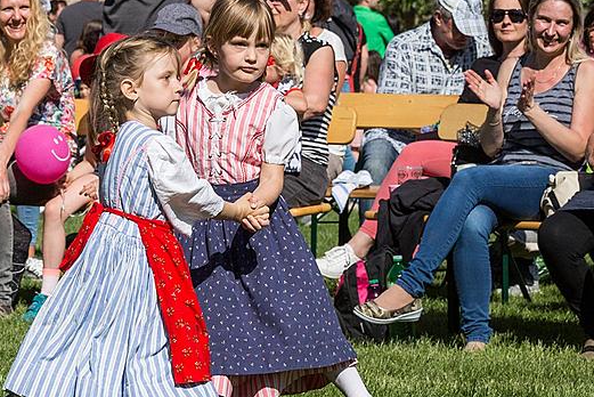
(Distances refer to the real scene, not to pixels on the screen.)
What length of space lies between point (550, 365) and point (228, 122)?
2943 mm

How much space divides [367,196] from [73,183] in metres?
1.72

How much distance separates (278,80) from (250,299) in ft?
11.9

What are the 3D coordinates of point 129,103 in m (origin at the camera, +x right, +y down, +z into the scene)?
(-0.57, -0.32, 9.19)

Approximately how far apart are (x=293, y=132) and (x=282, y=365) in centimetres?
82

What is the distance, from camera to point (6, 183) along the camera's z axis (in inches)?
572

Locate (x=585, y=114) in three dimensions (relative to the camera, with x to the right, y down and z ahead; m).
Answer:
(1.43, -0.42, 13.43)

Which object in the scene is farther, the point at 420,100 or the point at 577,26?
the point at 420,100

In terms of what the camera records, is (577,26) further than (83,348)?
Yes

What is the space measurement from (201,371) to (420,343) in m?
4.37

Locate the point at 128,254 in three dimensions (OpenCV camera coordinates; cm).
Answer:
(-57, 19, 905)

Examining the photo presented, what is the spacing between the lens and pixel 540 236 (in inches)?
507

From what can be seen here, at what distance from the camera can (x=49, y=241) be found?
14562mm

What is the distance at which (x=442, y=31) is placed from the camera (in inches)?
675

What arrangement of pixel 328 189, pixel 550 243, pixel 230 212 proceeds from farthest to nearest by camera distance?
pixel 328 189 → pixel 550 243 → pixel 230 212

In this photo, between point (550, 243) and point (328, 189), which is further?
point (328, 189)

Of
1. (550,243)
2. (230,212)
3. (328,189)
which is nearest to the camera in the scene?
(230,212)

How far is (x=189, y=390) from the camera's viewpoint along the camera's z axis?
8.98 metres

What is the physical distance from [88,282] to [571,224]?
4309mm

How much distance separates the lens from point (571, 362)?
12.3 meters

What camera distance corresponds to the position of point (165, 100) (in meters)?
9.12

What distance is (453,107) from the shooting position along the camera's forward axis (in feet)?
49.5

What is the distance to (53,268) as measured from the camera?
14.6m
